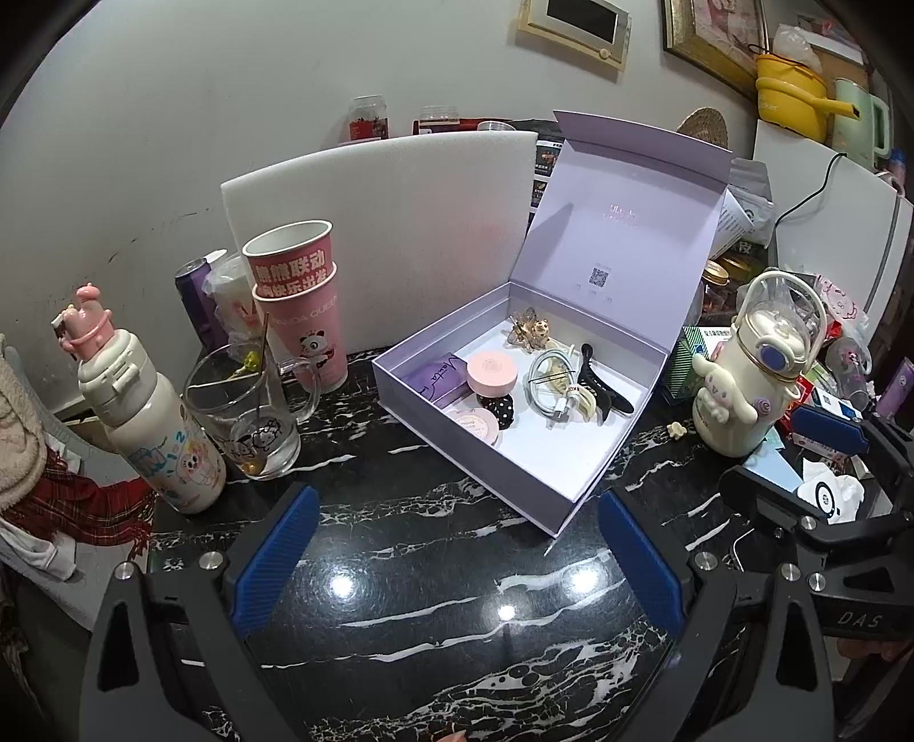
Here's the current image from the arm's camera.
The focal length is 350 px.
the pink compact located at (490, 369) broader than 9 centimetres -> no
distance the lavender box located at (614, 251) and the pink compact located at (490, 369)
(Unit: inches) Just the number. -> 8.1
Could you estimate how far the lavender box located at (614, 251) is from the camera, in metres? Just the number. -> 0.353
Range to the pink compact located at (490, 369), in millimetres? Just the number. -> 337
